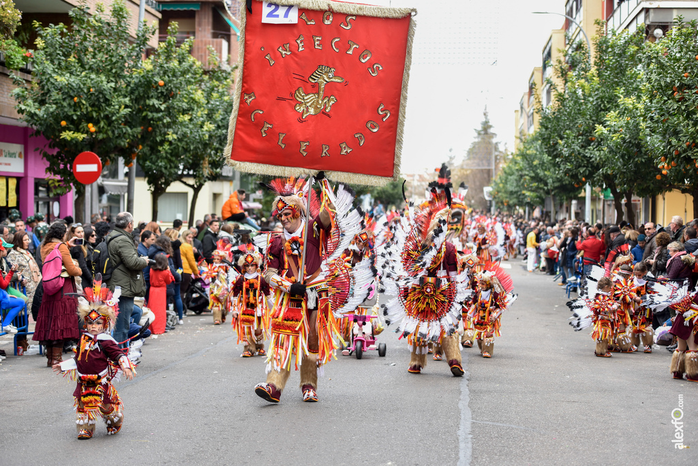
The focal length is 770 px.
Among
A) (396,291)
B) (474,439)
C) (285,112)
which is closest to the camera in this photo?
(474,439)

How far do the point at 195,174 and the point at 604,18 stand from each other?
2317 centimetres

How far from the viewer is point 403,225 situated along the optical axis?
369 inches

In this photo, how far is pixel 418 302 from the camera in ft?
29.8

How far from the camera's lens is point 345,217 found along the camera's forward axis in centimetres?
780

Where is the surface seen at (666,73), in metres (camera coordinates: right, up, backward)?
(5.45, 2.73, -13.24)

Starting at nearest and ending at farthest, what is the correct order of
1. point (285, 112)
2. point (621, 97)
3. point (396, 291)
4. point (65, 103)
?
point (285, 112)
point (396, 291)
point (65, 103)
point (621, 97)

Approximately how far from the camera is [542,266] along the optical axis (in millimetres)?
32250

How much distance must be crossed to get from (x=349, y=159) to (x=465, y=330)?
4713mm

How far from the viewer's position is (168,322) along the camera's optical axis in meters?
14.0

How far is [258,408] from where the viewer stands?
7305 millimetres

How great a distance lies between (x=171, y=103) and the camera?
1719 cm

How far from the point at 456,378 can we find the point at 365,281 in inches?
74.0

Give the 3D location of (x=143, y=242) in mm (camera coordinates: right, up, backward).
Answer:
(-3227, -155, -12102)

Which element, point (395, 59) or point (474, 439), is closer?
point (474, 439)

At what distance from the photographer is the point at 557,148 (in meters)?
24.5

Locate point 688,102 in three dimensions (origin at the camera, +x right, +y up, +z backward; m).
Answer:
(5.48, 2.11, -12.45)

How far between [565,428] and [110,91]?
12.0m

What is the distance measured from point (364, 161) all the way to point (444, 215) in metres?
1.88

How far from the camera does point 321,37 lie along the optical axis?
24.4 ft

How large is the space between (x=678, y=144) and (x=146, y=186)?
34.1 metres

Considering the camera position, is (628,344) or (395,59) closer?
(395,59)

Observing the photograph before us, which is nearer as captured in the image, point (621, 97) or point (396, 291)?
point (396, 291)
